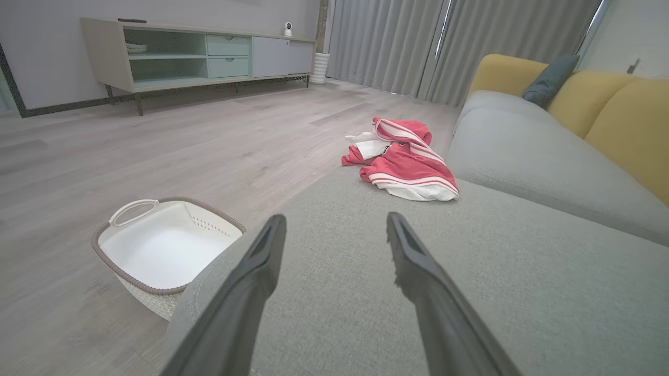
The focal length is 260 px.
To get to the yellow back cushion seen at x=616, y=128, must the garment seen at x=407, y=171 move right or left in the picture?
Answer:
Right.
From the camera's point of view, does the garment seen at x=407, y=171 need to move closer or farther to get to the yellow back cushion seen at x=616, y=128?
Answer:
Farther.
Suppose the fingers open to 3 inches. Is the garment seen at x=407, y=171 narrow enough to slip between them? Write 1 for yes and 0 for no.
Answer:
0
